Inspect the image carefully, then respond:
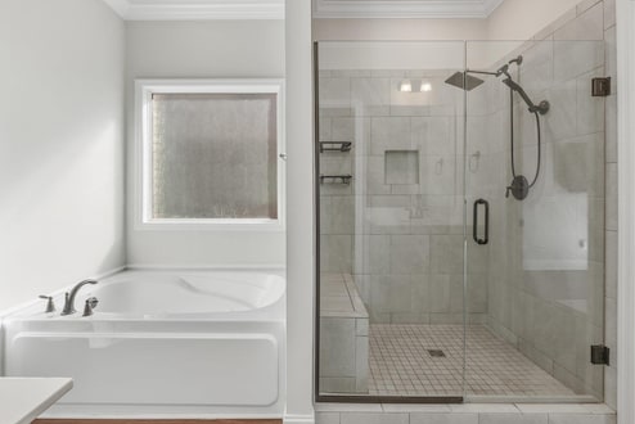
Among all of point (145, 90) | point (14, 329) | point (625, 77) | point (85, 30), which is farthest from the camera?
point (145, 90)

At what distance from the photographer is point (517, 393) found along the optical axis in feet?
7.24

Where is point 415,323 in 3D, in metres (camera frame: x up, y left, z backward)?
(-0.56, -0.50, -2.29)

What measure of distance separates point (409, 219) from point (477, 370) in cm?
85

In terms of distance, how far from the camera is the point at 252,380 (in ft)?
7.28

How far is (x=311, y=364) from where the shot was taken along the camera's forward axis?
200 cm

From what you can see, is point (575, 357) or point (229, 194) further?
point (229, 194)

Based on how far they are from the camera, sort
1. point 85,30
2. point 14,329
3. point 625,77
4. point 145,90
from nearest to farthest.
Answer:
point 625,77 < point 14,329 < point 85,30 < point 145,90

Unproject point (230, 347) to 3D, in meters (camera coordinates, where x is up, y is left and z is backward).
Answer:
(-0.66, 0.42, -2.22)

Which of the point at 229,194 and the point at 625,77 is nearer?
the point at 625,77

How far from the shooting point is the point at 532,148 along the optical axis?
230 centimetres

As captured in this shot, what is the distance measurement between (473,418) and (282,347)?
3.08 feet

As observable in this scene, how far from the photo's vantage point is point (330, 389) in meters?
2.16

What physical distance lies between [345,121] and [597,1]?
1314 mm

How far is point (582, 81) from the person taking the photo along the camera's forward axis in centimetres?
211

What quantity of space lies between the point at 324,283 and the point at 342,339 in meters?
0.28

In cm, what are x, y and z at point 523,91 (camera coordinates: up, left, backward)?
(64, -109, -232)

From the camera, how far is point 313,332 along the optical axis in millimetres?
2041

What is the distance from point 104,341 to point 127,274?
3.94ft

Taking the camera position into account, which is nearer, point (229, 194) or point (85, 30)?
point (85, 30)

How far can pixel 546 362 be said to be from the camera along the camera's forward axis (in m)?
2.32

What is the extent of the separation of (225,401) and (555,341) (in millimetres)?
1689

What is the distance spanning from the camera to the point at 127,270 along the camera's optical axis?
3.50 meters
